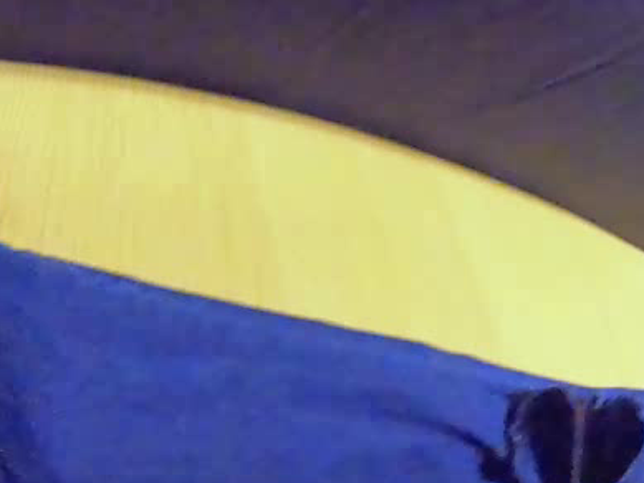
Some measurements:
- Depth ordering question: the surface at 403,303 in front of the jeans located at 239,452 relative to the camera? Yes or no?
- no
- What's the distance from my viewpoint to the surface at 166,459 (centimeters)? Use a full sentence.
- From the viewpoint of this photo, the surface at 166,459 is 19.4 centimeters away.
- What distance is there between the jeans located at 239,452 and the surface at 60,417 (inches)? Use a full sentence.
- distance from the jeans located at 239,452 to the surface at 60,417 is roughly 3.2 inches
